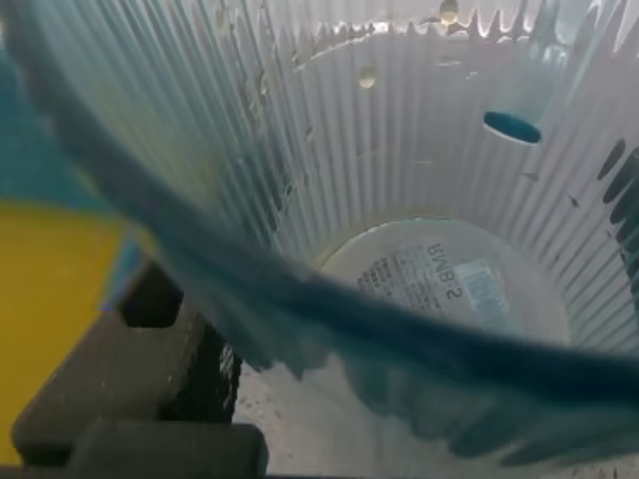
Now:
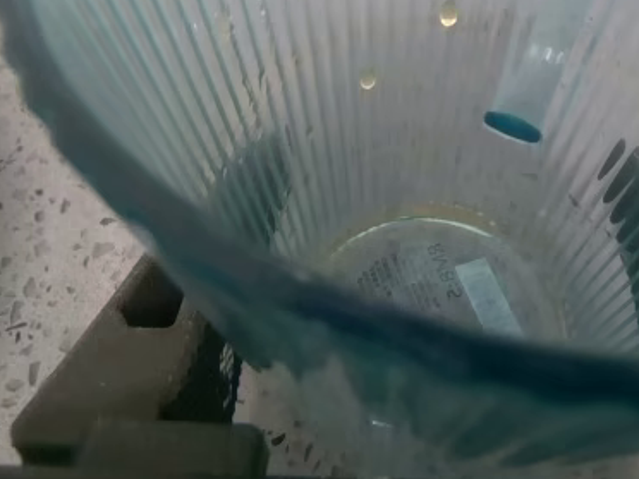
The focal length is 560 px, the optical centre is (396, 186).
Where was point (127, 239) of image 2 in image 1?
hidden
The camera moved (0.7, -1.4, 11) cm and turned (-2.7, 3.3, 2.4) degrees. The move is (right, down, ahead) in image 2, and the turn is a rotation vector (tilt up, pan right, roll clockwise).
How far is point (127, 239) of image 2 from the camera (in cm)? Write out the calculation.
In image 1: hidden, so can't triangulate
Estimated depth ≈ 15.2 cm
